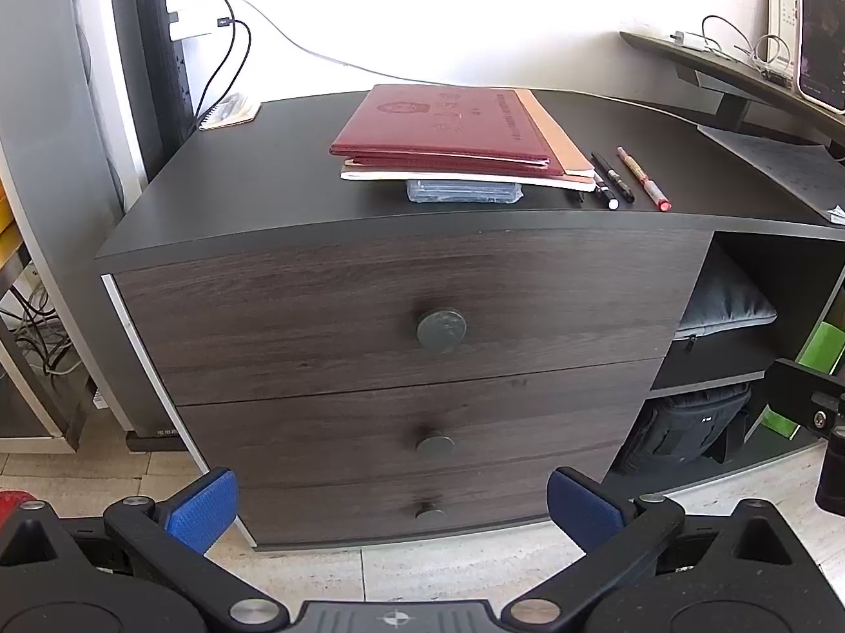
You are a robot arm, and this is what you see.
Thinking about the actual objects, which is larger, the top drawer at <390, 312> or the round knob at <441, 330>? the top drawer
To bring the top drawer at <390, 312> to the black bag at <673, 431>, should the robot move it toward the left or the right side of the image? right
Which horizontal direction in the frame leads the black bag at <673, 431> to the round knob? left
